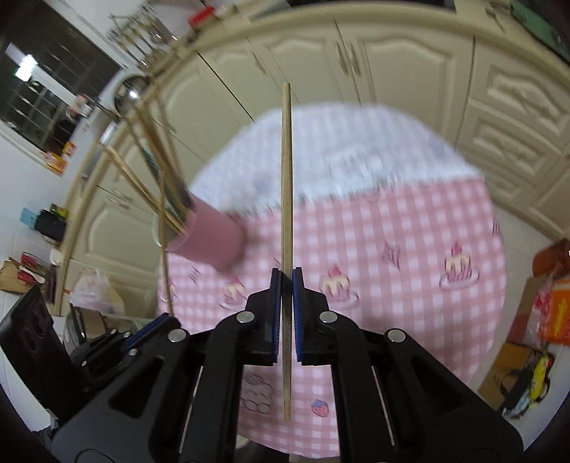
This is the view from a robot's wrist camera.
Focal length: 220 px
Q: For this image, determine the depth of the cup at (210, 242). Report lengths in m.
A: 0.267 meters.
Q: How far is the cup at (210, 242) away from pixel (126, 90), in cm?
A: 130.2 centimeters.
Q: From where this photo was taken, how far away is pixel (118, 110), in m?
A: 0.908 meters.
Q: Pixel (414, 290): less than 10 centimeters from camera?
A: No.
